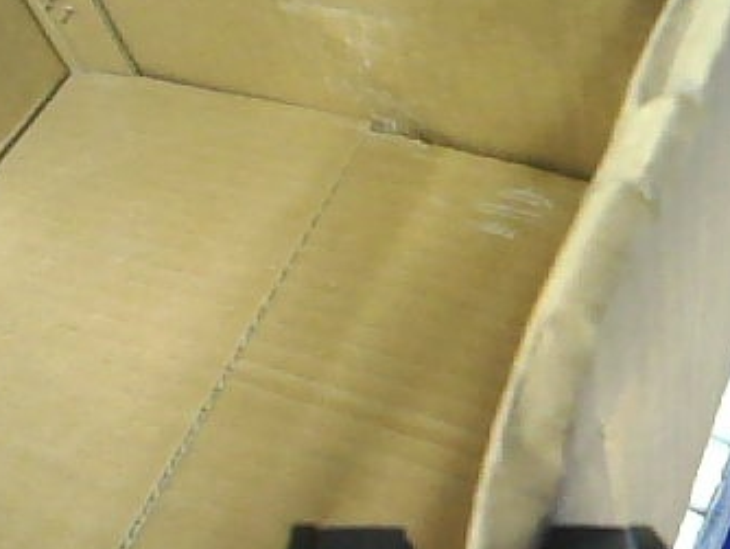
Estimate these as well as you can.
<question>Depth reading at the spot at <18, 158>?</question>
<answer>440 mm.</answer>
<question>Distance of the spot at <293, 254> relative to the spot at <385, 294>?</question>
<answer>38 mm.</answer>
<question>Quick one: depth of the spot at <293, 254>?</question>
<answer>380 mm.</answer>
